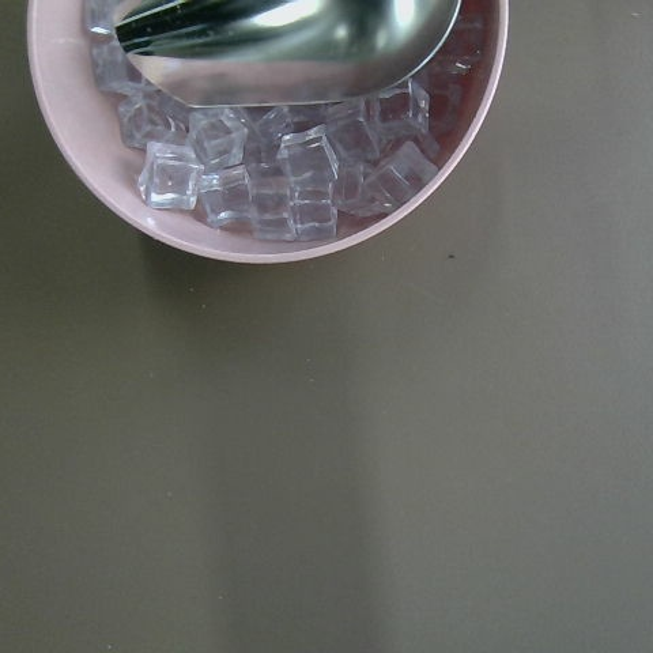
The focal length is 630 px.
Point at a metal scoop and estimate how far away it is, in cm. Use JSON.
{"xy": [216, 53], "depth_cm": 26.5}
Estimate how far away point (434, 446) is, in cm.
35.0
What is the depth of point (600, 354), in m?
0.34
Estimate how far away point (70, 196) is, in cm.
36.1
